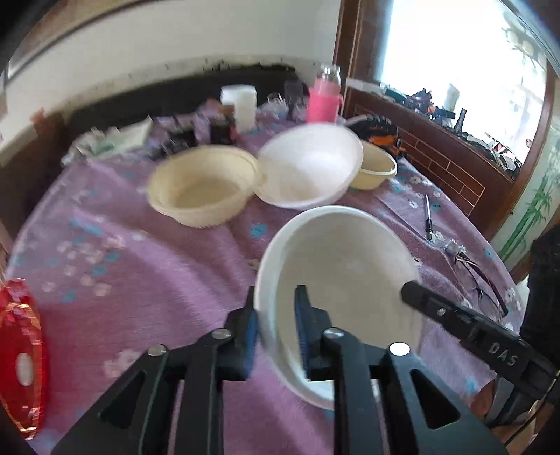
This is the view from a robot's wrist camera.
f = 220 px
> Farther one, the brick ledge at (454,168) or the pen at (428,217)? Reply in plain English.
Between the pen at (428,217) and the brick ledge at (454,168), the one that lies farther from the camera is the brick ledge.
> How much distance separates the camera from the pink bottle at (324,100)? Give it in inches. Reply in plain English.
The distance between the lens and the pink bottle at (324,100) is 17.5 inches.
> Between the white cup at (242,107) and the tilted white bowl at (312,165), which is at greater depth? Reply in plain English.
In this photo, of the white cup at (242,107) and the tilted white bowl at (312,165), the more distant one is the white cup.
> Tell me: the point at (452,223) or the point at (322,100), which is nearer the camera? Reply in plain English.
Between the point at (452,223) and the point at (322,100), the lens is nearest to the point at (452,223).
